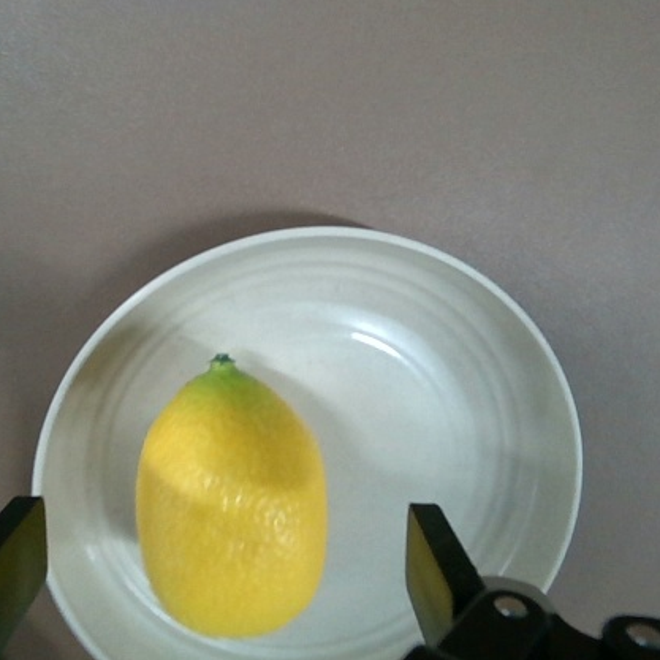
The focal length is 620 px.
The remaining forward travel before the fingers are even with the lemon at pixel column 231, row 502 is 1.3cm.
